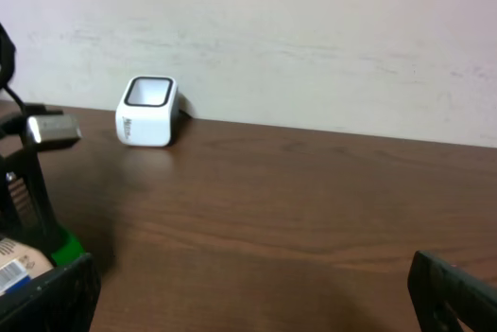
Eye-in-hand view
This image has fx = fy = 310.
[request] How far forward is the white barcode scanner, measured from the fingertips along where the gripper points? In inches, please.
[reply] Counting only the direction the gripper points, the white barcode scanner is ahead of the jaw tips by 15.9 in.
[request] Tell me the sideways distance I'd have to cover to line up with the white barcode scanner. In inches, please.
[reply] The arm's lateral step to align the jaws with the white barcode scanner is 6.5 in to the left.
